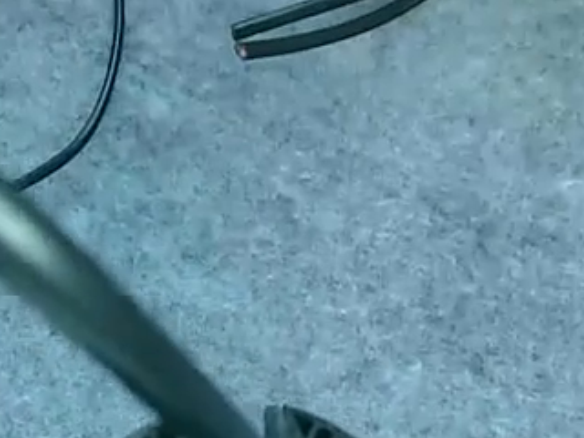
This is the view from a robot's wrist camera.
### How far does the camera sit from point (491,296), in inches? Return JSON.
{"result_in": 9.9}

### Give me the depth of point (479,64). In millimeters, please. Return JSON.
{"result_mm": 268}

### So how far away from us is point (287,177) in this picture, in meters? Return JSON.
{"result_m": 0.269}

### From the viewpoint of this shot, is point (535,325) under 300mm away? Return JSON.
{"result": true}

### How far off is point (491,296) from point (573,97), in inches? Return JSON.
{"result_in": 2.7}

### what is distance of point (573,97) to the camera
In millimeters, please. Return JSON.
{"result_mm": 261}

